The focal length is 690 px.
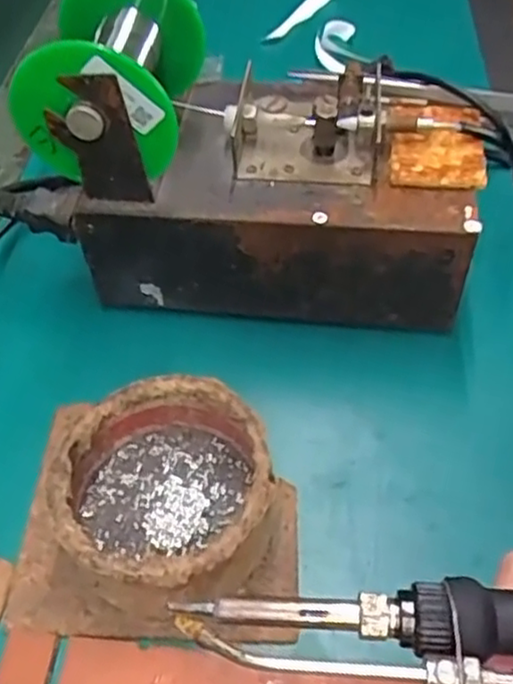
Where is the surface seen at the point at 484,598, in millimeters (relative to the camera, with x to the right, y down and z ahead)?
(64, 73, 201)

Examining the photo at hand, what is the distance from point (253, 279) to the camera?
1.075 feet

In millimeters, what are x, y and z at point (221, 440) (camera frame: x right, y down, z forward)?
(-15, 43, 304)

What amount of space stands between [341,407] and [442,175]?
0.375ft

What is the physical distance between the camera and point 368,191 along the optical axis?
0.31 m

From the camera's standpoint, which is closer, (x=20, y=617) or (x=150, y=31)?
(x=20, y=617)

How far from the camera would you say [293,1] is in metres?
0.74

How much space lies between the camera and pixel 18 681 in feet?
0.81

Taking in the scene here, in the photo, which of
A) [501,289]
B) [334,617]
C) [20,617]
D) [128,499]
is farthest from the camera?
[501,289]

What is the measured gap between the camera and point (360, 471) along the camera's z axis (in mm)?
299

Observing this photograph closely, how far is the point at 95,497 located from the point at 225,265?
118 millimetres

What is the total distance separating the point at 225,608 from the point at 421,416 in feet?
0.50

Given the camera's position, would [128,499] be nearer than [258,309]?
Yes

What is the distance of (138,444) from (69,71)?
0.16 metres

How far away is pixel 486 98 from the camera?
337 mm

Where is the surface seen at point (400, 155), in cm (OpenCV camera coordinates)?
(6.6, -8.5, 31.4)

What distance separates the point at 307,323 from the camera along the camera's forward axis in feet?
1.15

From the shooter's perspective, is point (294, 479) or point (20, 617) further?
point (294, 479)

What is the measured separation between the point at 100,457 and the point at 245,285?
0.341 feet

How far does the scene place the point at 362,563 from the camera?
0.909 feet

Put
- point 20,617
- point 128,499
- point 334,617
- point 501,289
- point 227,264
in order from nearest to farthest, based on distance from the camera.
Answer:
1. point 334,617
2. point 20,617
3. point 128,499
4. point 227,264
5. point 501,289

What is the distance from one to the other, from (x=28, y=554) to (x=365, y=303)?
0.18 metres

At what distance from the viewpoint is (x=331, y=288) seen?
1.071 ft
